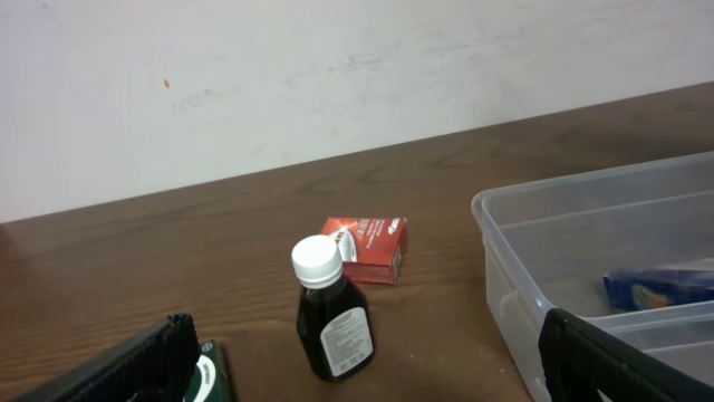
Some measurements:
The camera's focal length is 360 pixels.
- the white cap near <318, 260> span across: 1.1 inches
- the green box near <206, 374> depth: 10.2 inches
- the red box near <366, 248> observed depth: 13.5 inches
- Distance (the white cap near <318, 260>, the green box near <206, 374>): 5.2 inches
